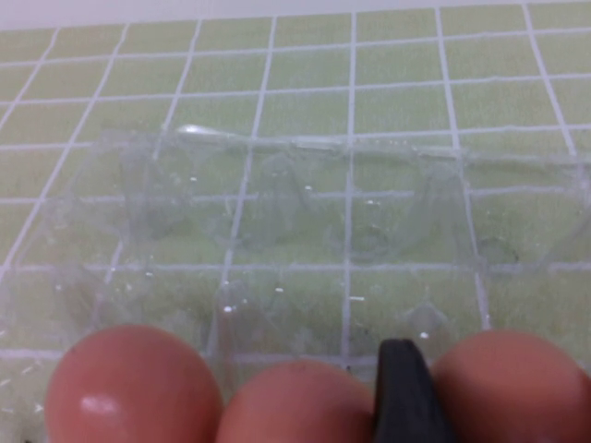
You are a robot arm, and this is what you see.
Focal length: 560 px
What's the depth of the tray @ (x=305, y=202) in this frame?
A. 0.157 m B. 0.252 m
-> B.
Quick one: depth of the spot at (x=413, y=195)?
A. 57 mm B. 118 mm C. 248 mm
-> C.
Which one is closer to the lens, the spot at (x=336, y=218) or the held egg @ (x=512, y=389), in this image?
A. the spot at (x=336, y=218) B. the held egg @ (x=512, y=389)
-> B.
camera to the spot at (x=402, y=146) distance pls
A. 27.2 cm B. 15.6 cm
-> A.
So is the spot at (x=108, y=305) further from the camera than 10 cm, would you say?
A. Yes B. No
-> A.
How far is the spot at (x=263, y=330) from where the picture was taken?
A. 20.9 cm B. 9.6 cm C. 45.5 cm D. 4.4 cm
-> A.
